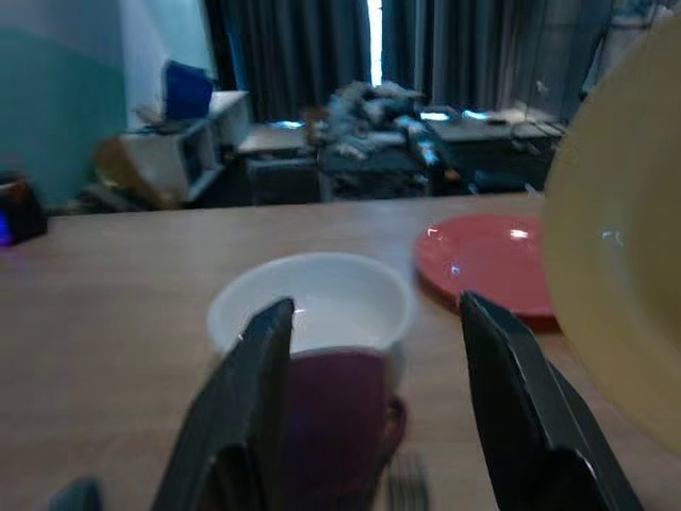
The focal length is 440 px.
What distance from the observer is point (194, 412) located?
0.242 ft

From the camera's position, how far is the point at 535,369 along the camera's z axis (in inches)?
3.05

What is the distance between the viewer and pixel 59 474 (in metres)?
0.274

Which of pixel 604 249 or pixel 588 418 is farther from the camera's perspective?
pixel 604 249

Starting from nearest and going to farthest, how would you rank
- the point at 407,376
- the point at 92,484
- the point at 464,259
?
the point at 92,484 → the point at 407,376 → the point at 464,259

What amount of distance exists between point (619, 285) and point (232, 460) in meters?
0.179

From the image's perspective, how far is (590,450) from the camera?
66 millimetres

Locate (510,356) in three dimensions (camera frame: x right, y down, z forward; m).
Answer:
(0.030, 0.019, 0.081)

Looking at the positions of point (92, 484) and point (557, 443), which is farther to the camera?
point (92, 484)

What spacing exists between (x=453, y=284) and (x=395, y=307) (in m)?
0.105

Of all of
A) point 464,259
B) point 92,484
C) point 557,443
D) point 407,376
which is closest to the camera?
point 557,443

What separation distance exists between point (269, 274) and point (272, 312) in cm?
31.6

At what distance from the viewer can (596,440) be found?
0.222ft

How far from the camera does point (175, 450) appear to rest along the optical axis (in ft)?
0.227

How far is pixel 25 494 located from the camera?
263mm

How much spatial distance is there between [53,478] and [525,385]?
0.311 meters

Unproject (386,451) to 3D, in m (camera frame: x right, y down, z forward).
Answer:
(0.025, 0.122, 0.271)

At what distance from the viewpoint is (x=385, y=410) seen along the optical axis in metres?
0.235

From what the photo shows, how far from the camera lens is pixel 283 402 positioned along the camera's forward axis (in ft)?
0.299

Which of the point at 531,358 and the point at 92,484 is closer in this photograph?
the point at 531,358

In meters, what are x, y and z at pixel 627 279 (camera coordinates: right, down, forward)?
(0.118, 0.011, 0.185)
